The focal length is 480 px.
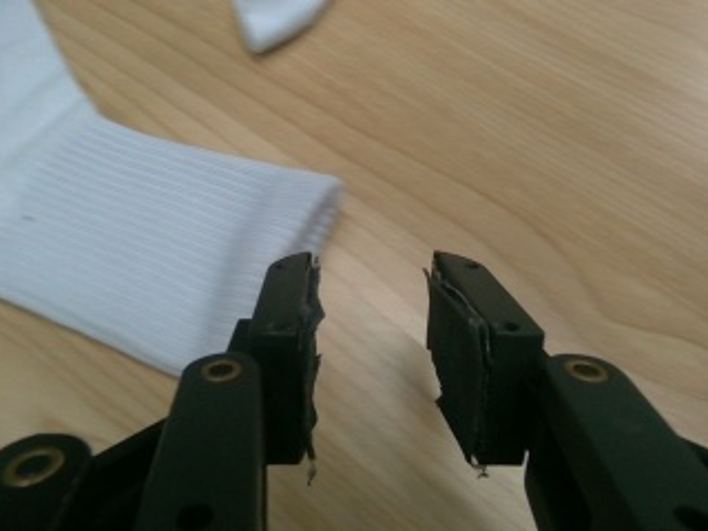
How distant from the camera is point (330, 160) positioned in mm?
163

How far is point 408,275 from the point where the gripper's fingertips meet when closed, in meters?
0.034

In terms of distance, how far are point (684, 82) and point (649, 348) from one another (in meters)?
0.097

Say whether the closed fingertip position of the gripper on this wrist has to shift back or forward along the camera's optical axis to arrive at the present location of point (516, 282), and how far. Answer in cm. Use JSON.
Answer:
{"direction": "forward", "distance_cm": 2.9}

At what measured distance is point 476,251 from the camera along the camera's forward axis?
146 millimetres

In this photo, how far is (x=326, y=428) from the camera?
0.128 meters

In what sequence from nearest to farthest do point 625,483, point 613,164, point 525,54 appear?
point 625,483
point 613,164
point 525,54

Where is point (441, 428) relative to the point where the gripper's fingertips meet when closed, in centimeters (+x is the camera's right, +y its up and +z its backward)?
(1.9, -3.6, -1.4)

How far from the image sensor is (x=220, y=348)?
116 mm

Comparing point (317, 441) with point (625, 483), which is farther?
point (317, 441)

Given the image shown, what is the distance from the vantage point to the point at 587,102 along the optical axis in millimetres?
166

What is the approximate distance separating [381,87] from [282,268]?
107mm

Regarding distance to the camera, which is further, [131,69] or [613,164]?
[131,69]

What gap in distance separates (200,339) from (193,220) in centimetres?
3.9

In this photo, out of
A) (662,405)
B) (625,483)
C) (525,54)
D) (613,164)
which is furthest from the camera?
(525,54)

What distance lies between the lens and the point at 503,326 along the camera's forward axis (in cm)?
7.6

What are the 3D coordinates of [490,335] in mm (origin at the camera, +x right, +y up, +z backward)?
(21, -11, -76)

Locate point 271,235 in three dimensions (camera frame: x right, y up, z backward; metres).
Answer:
(-0.024, 0.008, -0.135)

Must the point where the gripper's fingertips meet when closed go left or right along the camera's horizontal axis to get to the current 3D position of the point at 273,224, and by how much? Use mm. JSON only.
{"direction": "left", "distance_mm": 27}

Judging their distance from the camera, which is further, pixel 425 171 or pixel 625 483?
pixel 425 171

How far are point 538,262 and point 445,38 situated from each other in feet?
0.313

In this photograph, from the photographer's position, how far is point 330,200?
145 mm

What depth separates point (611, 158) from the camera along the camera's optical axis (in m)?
0.157

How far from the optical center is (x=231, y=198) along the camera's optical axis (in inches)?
5.89

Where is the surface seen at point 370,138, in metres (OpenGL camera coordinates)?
(0.005, 0.044, -0.165)

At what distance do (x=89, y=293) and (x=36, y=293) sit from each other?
0.018 m

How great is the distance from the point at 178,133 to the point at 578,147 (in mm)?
138
